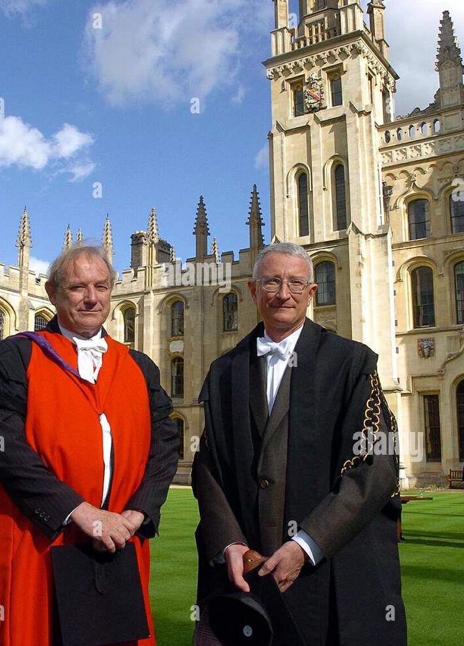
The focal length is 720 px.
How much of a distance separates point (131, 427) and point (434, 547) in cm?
933

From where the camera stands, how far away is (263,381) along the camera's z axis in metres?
3.13

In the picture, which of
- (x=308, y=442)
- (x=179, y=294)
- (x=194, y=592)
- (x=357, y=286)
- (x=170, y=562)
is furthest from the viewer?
(x=179, y=294)

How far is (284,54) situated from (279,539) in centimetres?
3472

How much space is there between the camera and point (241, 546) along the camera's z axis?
2828 mm

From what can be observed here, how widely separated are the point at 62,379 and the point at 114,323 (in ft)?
127

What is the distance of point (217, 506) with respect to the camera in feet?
9.74

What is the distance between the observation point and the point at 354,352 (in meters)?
3.09

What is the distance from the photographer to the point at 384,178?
32964 mm

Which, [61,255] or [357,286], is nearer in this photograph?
[61,255]

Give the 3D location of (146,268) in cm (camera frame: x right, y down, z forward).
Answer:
(-486, -310, 4052)

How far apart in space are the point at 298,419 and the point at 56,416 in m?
1.07

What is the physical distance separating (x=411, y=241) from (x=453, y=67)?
8089 mm

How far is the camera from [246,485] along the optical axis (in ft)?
9.73

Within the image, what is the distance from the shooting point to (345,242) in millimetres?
31293

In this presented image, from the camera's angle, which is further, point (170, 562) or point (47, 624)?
point (170, 562)

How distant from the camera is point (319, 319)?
31.6m

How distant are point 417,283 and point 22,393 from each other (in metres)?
29.9

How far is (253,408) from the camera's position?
3.08 meters

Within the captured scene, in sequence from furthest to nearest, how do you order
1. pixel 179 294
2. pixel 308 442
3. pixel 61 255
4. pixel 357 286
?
pixel 179 294 → pixel 357 286 → pixel 61 255 → pixel 308 442

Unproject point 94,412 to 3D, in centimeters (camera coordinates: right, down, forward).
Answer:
(-62, 41, 326)

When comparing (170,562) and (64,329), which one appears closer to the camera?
(64,329)

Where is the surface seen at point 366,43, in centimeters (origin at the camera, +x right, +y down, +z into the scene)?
(621, -1289, 3331)
